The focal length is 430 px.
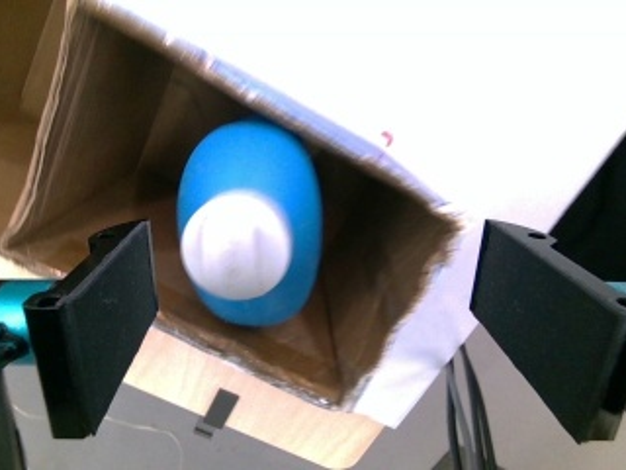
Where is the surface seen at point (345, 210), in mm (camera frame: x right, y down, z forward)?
(23, -18, 320)

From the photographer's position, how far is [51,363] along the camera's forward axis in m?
0.066

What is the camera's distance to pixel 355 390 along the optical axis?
178mm

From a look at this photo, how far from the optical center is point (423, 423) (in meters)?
1.200

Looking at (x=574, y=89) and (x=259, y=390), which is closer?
(x=574, y=89)

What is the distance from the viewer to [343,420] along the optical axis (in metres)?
0.405

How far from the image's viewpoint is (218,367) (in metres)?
0.371

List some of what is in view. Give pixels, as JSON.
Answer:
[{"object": "blue bottle", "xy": [251, 235]}]

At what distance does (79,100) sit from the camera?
156 millimetres

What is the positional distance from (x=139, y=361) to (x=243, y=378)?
3.68 inches

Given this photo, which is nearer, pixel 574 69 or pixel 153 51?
pixel 153 51

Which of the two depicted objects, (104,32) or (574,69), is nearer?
(104,32)

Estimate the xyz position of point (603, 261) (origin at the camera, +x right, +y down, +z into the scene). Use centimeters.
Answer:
(27.6, 2.5, 42.7)

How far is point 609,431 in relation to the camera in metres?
0.077

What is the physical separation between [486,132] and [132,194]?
244 millimetres

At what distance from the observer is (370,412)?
0.387 metres

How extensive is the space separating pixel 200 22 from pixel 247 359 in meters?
0.223

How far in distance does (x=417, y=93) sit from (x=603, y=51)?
12.3cm
